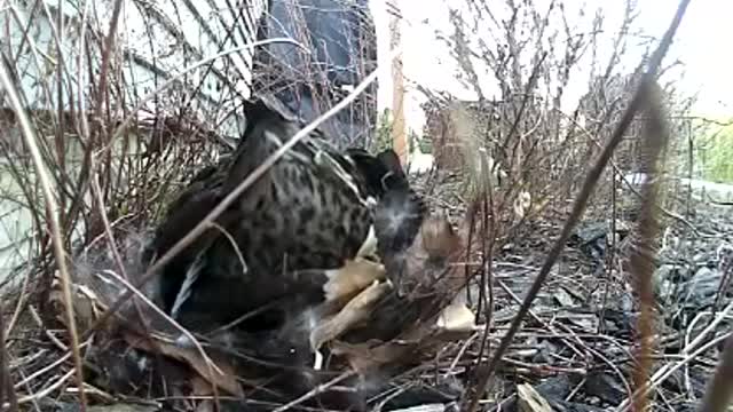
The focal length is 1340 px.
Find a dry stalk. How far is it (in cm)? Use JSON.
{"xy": [231, 197], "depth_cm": 105.5}
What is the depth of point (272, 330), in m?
1.421
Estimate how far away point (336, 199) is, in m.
1.468
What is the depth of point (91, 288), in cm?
142.6
